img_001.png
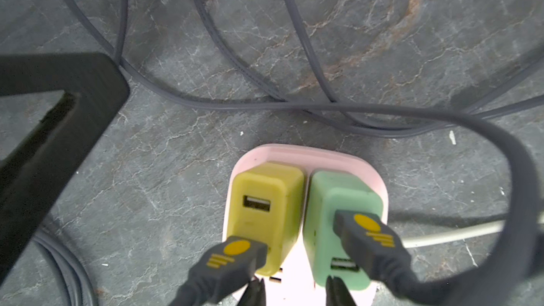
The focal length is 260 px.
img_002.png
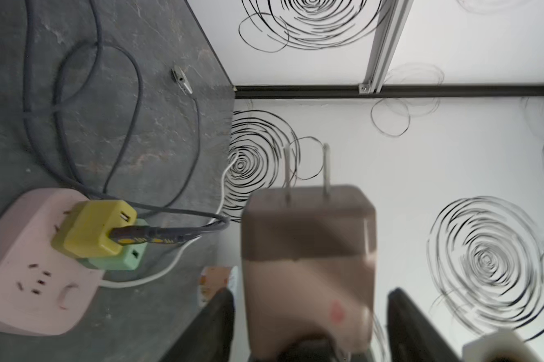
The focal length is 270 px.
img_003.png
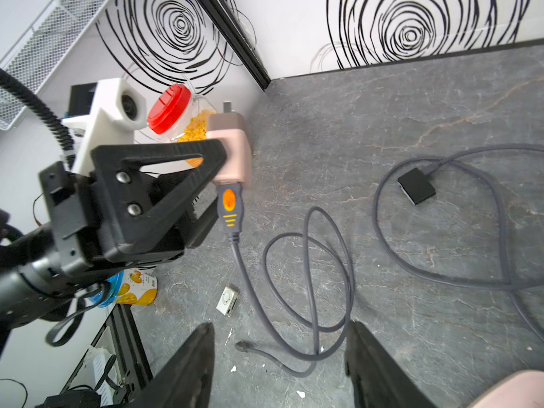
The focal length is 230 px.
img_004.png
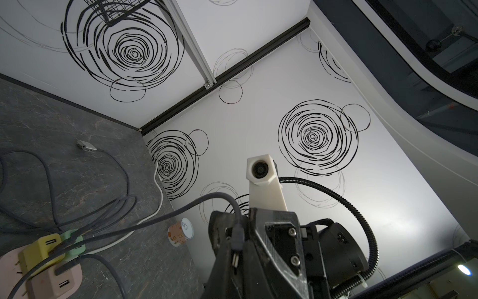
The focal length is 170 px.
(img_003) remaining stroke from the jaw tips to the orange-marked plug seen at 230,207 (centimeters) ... 8.0
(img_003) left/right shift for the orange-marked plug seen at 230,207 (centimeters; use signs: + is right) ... -3.7
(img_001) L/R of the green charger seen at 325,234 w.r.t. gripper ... right
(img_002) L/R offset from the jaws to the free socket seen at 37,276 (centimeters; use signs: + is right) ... -21.0
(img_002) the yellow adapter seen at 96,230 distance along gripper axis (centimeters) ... 10.5
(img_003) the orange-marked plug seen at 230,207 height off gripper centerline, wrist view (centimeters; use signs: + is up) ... +1.3
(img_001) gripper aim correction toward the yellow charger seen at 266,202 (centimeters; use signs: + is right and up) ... (-1.4, +1.8)
